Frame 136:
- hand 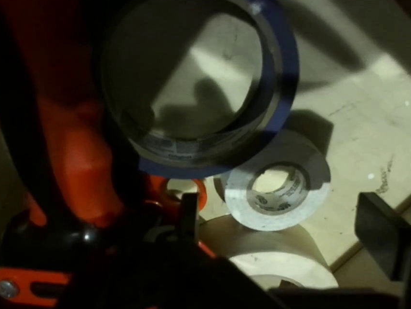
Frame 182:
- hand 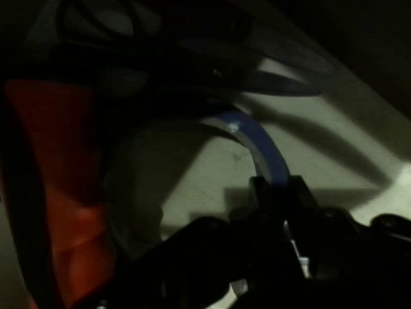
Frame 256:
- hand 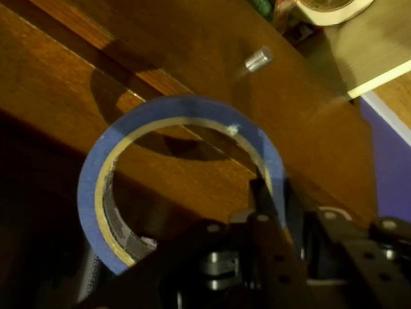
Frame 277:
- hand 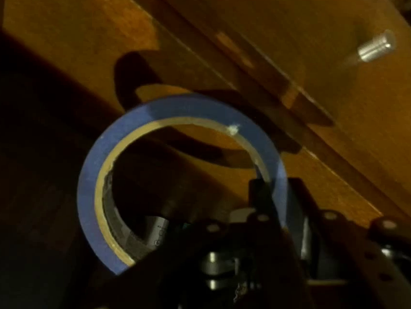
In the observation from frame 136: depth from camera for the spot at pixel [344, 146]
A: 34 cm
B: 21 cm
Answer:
B
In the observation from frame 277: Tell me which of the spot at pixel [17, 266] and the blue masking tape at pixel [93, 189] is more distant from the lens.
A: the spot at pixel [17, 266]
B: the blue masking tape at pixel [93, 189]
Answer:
A
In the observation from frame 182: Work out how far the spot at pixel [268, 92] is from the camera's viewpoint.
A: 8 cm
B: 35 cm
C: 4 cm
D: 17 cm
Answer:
D
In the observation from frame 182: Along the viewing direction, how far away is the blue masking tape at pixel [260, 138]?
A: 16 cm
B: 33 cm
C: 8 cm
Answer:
A
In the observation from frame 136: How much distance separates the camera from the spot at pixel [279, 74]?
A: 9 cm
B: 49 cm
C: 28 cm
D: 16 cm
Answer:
D
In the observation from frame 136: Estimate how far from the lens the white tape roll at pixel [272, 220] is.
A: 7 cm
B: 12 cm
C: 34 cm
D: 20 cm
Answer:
D
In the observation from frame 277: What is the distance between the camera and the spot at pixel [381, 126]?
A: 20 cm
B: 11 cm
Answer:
A
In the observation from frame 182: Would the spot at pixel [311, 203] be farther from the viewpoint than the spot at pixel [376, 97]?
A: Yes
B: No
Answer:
B
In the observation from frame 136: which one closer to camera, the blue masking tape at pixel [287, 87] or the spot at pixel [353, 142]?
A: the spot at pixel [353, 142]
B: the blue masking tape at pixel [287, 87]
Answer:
B
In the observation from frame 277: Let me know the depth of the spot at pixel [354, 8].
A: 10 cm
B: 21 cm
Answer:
B
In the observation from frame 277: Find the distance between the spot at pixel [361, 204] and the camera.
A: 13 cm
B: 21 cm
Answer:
B
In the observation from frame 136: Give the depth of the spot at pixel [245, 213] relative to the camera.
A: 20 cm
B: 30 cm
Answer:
A
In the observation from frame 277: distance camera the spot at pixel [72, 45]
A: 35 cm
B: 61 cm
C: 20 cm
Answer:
C
